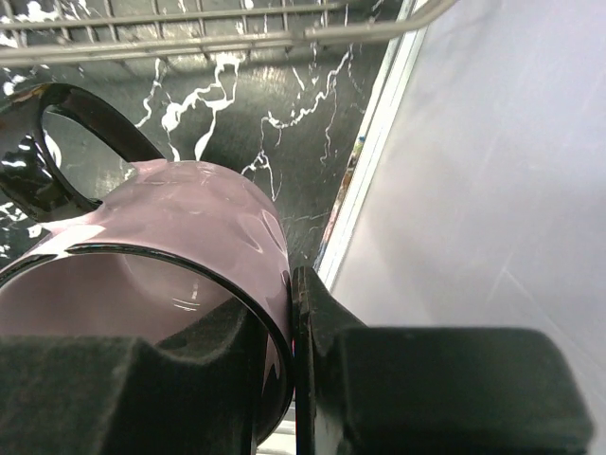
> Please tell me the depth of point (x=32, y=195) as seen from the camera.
8.9 centimeters
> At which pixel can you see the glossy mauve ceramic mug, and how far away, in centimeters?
(x=181, y=228), 10.1 centimeters
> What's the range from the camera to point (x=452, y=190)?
23.2 centimeters
